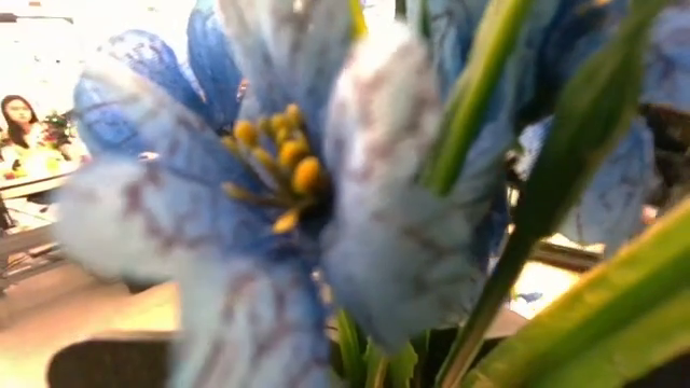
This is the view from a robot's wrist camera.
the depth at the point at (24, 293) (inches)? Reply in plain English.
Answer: The z-distance from the camera to the point at (24, 293) is 92.1 in.
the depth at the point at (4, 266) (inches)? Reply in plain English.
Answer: The z-distance from the camera to the point at (4, 266) is 87.3 in.
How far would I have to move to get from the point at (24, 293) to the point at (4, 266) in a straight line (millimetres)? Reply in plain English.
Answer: Going straight from the point at (24, 293) to the point at (4, 266) covers 241 mm.
